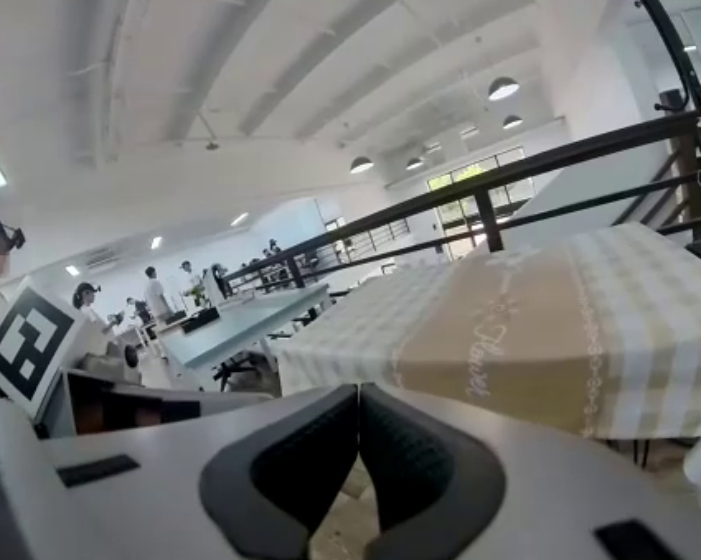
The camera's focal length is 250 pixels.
- Do you have the tablecloth in sight? Write 1 for yes and 0 for no.
- 1
- Say the depth of the surface at (x=134, y=200). (Unit: m) Use a full sentence.
- The range from the camera to the surface at (x=134, y=200) is 3.17 m.
